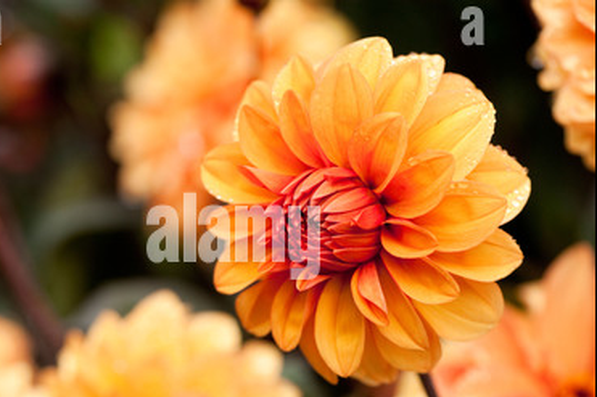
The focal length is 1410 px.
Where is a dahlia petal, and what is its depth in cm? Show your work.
Location: (340, 110)
Endpoints: (330, 159), (348, 65)
Size in pixels = sqrt((348 - 330)^2 + (159 - 65)^2) = 96 px
Physical size: about 2.9 cm
Depth = focal length * physical size / size in pixels = 1410 * 2.9 / 96 = 42.6 cm
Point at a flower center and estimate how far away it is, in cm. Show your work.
Location: (329, 222)
Endpoints: (269, 232), (385, 212)
Size in pixels = sqrt((385 - 269)^2 + (232 - 212)^2) = 118 px
Physical size: about 3.6 cm
Depth = focal length * physical size / size in pixels = 1410 * 3.6 / 118 = 43.0 cm
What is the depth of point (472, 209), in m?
0.418
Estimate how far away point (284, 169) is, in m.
0.446
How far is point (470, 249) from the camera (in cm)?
42.9
